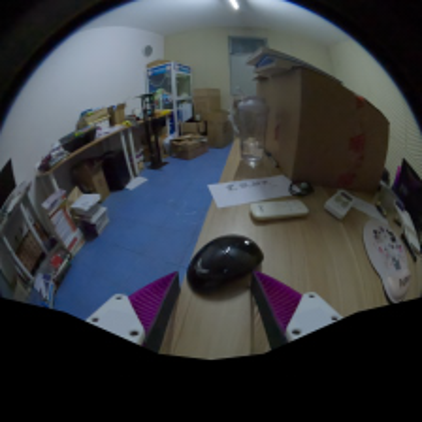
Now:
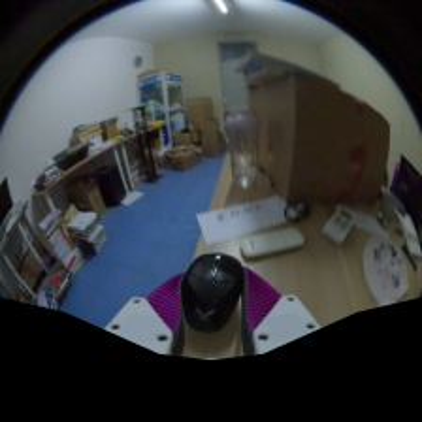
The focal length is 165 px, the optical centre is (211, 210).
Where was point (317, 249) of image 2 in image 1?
[320, 220]
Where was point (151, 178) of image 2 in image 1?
[156, 164]
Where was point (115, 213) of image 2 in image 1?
[119, 197]
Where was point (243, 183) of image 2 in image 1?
[251, 163]
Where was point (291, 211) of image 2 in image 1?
[295, 188]
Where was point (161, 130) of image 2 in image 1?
[167, 119]
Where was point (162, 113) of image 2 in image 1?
[170, 102]
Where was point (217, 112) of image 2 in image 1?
[224, 104]
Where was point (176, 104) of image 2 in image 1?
[183, 94]
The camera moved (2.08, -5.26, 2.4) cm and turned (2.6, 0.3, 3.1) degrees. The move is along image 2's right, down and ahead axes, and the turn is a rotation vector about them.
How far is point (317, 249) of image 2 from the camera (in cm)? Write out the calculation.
Match in image 1: (320, 220)
Lens distortion: too large to triangulate
Estimated depth ~ 25.8 cm
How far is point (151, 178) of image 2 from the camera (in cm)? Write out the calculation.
Match in image 1: (156, 164)
Lens distortion: small
Corrected for the turn = (156, 164) rotated by (-2.6, -0.3, -3.1) degrees = (153, 175)
Disparity in y = 175 - 178 = -3 px, too small to triangulate
Estimated depth ~ 230.3 cm
